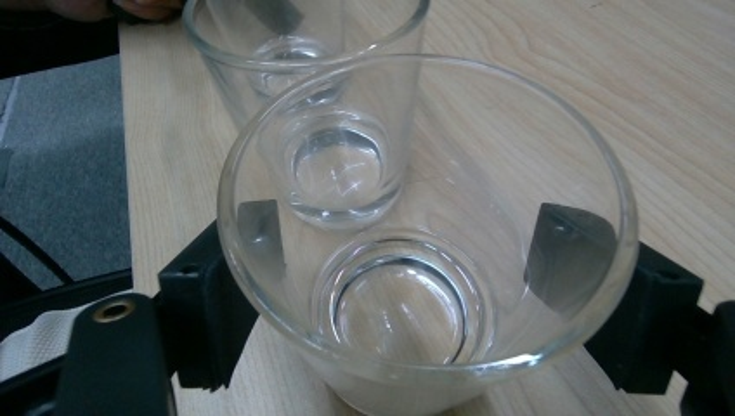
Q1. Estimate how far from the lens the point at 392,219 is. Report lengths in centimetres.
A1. Looks like 14.4cm.

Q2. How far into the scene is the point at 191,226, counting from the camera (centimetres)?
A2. Estimated at 16.7cm.

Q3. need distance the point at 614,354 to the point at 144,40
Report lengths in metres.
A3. About 0.310m.

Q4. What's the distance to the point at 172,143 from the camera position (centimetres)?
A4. Maybe 19.9cm.

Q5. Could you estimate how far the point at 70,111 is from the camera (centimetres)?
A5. Maybe 116.8cm.

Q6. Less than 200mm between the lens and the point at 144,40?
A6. No

